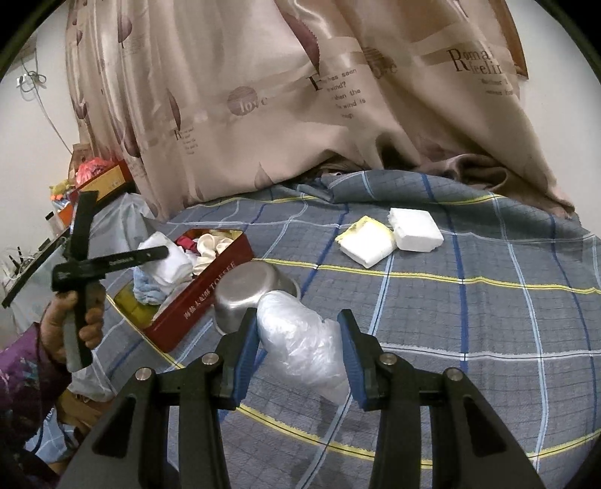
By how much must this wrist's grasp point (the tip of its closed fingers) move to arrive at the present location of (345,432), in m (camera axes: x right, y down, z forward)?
(0.038, 0.112, 0.022)

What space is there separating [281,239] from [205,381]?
372 millimetres

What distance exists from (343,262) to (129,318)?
1.264 feet

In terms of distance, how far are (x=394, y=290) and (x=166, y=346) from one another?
31.2cm

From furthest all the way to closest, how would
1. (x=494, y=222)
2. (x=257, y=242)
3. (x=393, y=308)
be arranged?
(x=257, y=242), (x=494, y=222), (x=393, y=308)

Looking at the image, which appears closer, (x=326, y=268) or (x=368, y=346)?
(x=368, y=346)

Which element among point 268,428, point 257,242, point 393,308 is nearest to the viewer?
point 268,428

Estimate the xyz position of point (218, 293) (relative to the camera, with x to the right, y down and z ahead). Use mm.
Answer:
(-106, 49, 286)

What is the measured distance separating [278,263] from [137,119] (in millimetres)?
740

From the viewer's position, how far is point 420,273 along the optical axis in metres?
0.28

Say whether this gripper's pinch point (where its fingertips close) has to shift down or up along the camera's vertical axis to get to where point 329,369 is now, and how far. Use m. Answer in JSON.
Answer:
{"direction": "down", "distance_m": 0.020}

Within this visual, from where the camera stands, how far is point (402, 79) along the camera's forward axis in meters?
0.31

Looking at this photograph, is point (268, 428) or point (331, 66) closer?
point (268, 428)

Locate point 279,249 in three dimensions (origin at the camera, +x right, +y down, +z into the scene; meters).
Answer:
(-0.034, -0.011, 0.406)

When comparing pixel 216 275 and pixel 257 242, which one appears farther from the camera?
pixel 257 242

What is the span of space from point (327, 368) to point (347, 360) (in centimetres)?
1.8

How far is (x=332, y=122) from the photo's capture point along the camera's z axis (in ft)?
1.44

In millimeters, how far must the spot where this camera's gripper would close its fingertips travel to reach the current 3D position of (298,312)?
13

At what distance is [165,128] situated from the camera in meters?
0.62

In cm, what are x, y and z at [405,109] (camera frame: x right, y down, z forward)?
(21.5, -29.5, 36.2)

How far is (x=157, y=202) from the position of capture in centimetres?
76.2

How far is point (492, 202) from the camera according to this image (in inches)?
9.99

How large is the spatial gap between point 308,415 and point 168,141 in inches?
34.53

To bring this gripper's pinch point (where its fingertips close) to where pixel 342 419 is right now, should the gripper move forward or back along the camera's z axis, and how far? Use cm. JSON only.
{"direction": "forward", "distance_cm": 3.2}

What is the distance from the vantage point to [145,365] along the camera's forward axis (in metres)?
0.25

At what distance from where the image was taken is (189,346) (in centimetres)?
27.1

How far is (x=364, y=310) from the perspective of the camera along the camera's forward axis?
0.26 m
